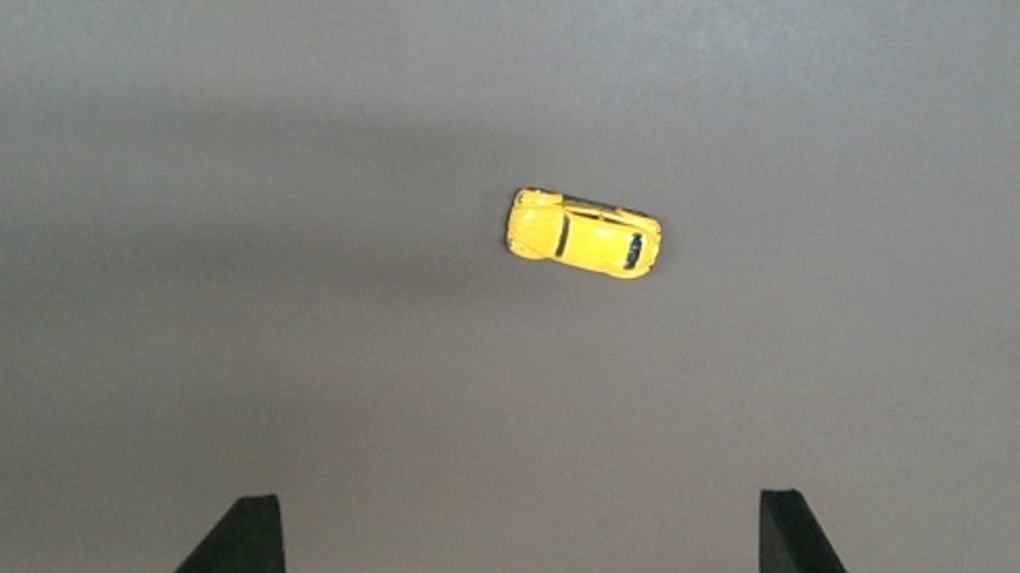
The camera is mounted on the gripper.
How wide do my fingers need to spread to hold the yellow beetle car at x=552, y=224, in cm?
4.7 centimetres
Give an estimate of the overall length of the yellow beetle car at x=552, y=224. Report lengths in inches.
4.2 inches
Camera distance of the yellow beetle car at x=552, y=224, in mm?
559 millimetres
